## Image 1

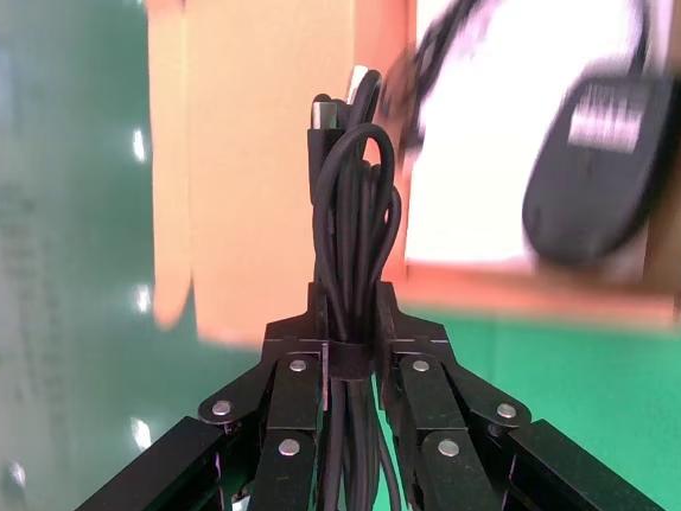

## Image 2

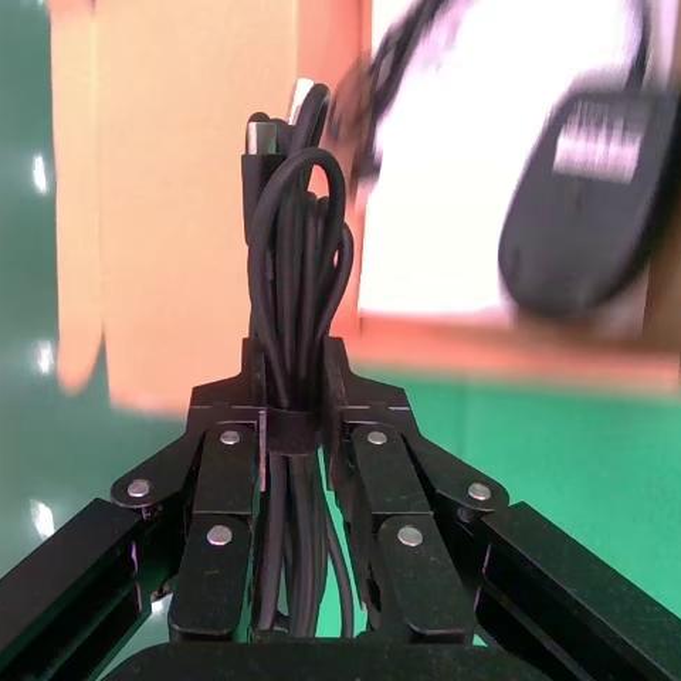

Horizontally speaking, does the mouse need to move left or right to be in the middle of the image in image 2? left
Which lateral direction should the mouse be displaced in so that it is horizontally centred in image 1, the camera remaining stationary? left
